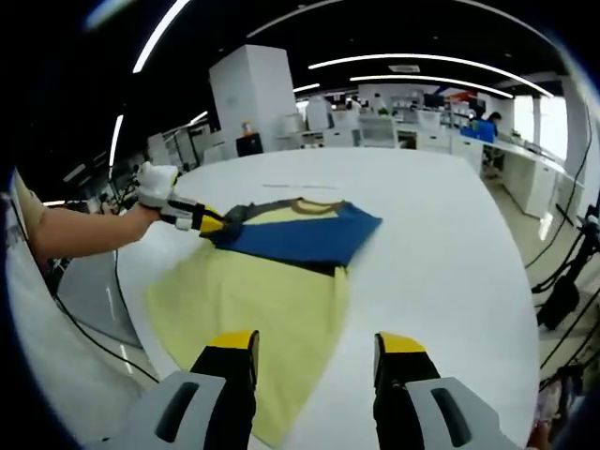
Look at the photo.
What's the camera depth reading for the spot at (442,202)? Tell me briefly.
Roughly 14.5 inches from the viewpoint.
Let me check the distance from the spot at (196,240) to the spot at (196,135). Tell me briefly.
Around 220.5 inches.
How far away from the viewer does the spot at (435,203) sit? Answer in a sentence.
I'd say 14.5 inches.
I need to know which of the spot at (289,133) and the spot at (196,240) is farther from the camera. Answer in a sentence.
It would be the spot at (289,133).
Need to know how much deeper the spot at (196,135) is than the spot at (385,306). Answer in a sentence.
The spot at (196,135) is farther by 161.7 inches.
